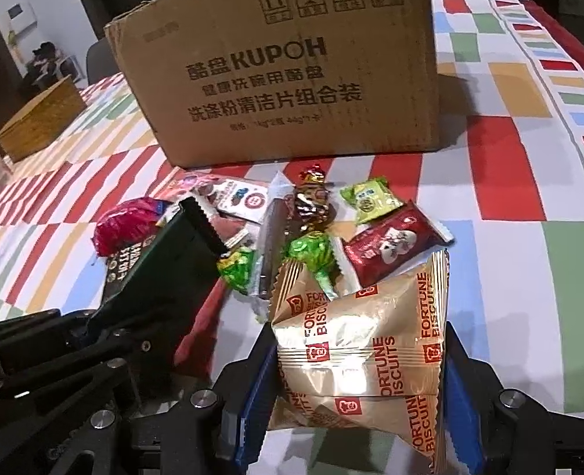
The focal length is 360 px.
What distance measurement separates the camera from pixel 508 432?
6.1 cm

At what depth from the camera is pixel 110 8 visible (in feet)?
5.200

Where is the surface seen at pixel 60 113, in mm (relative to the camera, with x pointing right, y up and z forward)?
(-534, 266, 645)

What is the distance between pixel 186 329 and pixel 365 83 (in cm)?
17.5

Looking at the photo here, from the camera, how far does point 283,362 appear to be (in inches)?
4.29

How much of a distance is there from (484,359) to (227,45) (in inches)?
9.12

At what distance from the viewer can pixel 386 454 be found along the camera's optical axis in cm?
12.6

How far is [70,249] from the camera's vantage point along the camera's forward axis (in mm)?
310

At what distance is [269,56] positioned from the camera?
20.6 centimetres

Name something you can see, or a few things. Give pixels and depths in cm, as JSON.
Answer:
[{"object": "gold biscuit bag", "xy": [364, 345], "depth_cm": 10.0}]

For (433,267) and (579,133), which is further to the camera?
(579,133)

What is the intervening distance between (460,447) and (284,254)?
132 millimetres

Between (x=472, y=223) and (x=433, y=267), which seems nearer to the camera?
(x=433, y=267)

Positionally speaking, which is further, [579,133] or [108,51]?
[108,51]

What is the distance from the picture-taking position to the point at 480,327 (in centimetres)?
14.7

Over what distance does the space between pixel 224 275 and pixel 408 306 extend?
4.76 inches

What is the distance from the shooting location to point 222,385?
89 mm

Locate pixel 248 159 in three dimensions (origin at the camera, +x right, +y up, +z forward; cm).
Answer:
(-3.7, 6.3, 28.9)
